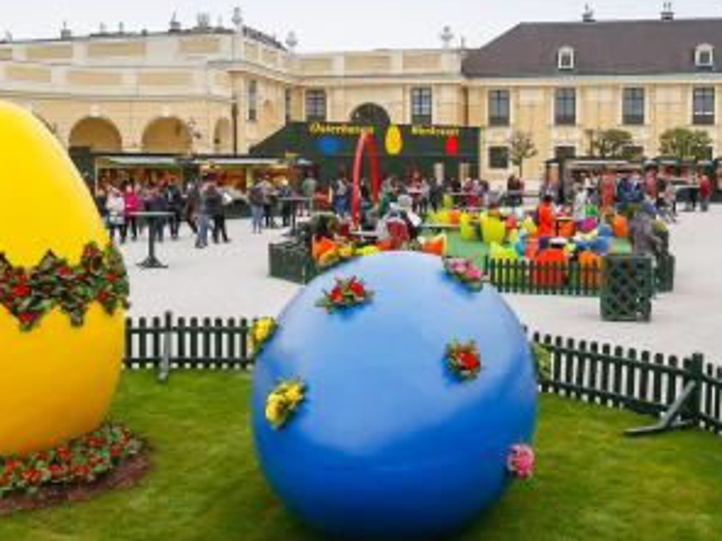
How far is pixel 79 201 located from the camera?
9.15 m

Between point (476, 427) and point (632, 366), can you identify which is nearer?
point (476, 427)

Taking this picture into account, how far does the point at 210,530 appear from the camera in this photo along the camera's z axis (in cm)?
820

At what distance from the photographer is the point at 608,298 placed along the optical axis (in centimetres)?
1885

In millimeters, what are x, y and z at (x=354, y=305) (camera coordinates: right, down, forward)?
(-48, 234, 7355)

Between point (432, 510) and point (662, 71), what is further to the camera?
point (662, 71)

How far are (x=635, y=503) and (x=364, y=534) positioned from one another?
283cm

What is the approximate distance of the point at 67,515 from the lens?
8391 millimetres

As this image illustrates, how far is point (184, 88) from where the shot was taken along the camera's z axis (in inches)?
2539

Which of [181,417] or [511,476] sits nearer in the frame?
[511,476]

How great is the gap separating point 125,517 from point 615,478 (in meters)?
4.24

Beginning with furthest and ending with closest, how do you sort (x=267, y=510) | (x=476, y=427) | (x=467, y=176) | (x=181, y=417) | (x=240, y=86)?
(x=240, y=86) → (x=467, y=176) → (x=181, y=417) → (x=267, y=510) → (x=476, y=427)

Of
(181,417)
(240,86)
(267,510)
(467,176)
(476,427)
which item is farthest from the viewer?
(240,86)

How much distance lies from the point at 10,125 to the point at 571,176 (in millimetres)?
54407

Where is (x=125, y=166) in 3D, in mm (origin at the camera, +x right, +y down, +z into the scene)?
(-10149, -4482, 47584)

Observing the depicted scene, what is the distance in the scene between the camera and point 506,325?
7.84 m

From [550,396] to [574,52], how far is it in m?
73.5

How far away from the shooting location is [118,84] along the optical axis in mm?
62561

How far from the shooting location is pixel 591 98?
81938 mm

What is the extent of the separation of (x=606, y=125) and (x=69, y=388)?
76461mm

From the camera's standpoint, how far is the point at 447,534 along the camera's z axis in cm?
777

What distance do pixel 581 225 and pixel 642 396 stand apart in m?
16.1

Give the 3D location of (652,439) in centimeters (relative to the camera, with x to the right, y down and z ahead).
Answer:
(279, 166, 1120)
